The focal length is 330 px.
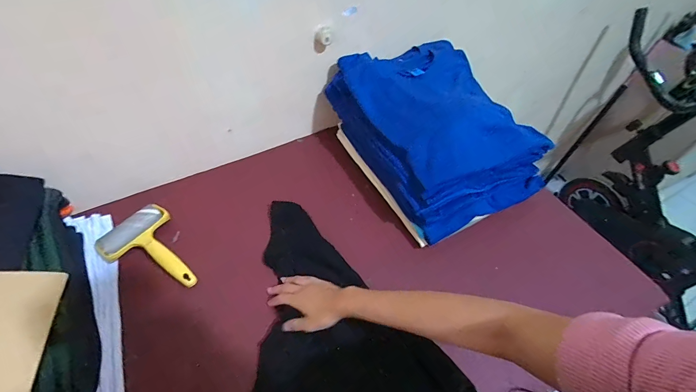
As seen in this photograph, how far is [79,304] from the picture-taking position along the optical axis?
461 millimetres

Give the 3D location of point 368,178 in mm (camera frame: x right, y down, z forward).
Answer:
(42, -35, 672)

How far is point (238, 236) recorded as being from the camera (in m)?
0.60

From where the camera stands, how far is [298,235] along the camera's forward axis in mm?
585

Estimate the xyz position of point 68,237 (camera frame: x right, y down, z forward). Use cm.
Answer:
(-43.7, 6.5, 51.1)

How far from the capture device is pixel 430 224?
55.7 cm

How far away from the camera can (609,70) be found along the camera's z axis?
1.26 metres

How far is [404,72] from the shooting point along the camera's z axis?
64.7 centimetres

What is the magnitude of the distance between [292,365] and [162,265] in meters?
0.27

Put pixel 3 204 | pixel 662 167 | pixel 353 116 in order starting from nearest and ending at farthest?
pixel 3 204
pixel 353 116
pixel 662 167

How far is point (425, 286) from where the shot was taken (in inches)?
22.44

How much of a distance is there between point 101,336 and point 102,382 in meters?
0.07

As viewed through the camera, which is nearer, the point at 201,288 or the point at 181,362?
the point at 181,362

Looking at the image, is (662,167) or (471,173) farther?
(662,167)

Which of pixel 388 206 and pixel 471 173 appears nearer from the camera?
pixel 471 173

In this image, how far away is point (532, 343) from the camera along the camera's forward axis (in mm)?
298

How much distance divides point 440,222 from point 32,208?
610 millimetres

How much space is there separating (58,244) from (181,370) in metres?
0.26

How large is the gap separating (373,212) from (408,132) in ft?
0.55

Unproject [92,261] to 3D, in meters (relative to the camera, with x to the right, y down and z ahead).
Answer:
(-0.416, 0.106, 0.534)

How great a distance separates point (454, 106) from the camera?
60.7 cm

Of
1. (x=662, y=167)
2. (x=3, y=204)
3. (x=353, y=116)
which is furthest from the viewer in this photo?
(x=662, y=167)

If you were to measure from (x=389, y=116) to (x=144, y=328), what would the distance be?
0.53 m
